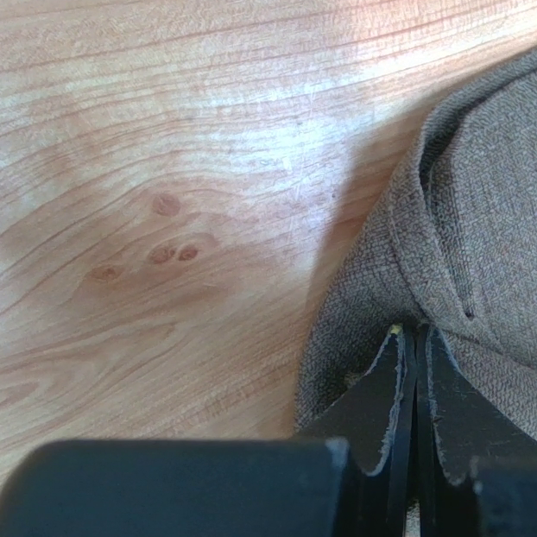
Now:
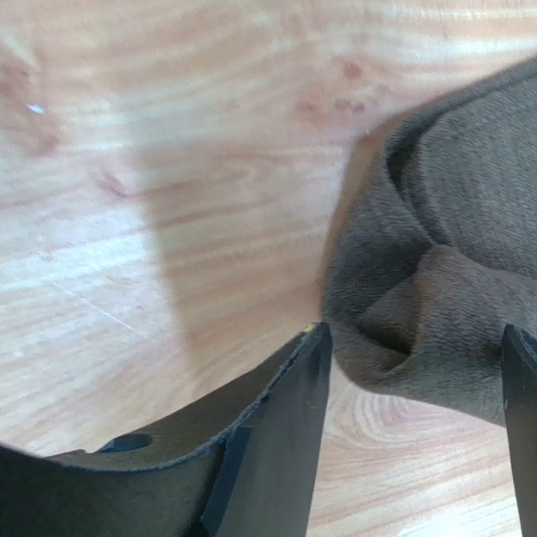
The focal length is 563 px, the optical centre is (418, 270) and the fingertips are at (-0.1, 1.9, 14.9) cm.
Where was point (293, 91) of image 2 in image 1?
[79, 257]
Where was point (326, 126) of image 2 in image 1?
[144, 290]
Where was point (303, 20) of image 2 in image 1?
[67, 151]
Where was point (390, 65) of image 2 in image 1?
[222, 182]
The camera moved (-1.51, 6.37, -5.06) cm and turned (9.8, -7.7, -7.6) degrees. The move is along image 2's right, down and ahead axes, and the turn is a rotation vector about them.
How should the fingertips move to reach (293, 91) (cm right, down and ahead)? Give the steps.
Match in image 1: (79, 257)
Lens distortion: small
With the camera's turn undone = (79, 257) rotated by (-9.8, 7.7, 7.6) degrees = (172, 314)
Disparity in y = 314 − 91 = 223 px
Pixels from centre = 314 − 270 = 44 px
Depth = (focal length × move down − pixels from centre × move ahead) ÷ disparity = (563 × 6.37 − 44 × (-5.06)) ÷ 223 = (3586.31 − (-222.64)) ÷ 223 = 3808.95 ÷ 223 = 17.1 cm
Right of the camera = (x − centre x) × depth ÷ focal length = (293 − 418) × 17.1 ÷ 563 = -3.8 cm
Down from the camera = (y − centre y) × depth ÷ focal length = (91 − 270) × 17.1 ÷ 563 = -5.4 cm
From the fingertips = (right, down, depth) − fingertips = (-3.8, -5.4, 17.1) − (-0.1, 1.9, 14.9) = (-3.7, -7.3, 2.2) cm
Between the fingers? no
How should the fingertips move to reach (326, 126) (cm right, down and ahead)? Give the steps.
Match in image 1: (144, 290)
Lens distortion: small
With the camera's turn undone = (144, 290) rotated by (-9.8, 7.7, 7.6) degrees = (223, 354)
Disparity in y = 354 − 126 = 228 px
Pixels from centre = 354 − 270 = 84 px
Depth = (focal length × move down − pixels from centre × move ahead) ÷ disparity = (563 × 6.37 − 84 × (-5.06)) ÷ 228 = (3586.31 − (-425.04)) ÷ 228 = 4011.35 ÷ 228 = 17.6 cm
Right of the camera = (x − centre x) × depth ÷ focal length = (326 − 418) × 17.6 ÷ 563 = -2.9 cm
Down from the camera = (y − centre y) × depth ÷ focal length = (126 − 270) × 17.6 ÷ 563 = -4.5 cm
From the fingertips = (right, down, depth) − fingertips = (-2.9, -4.5, 17.6) − (-0.1, 1.9, 14.9) = (-2.8, -6.4, 2.7) cm
Between the fingers? no
